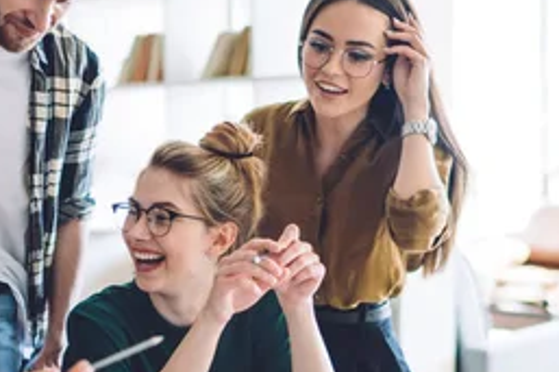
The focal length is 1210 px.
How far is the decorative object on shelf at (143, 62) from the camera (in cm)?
525.0
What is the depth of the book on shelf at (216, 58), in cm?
487.9
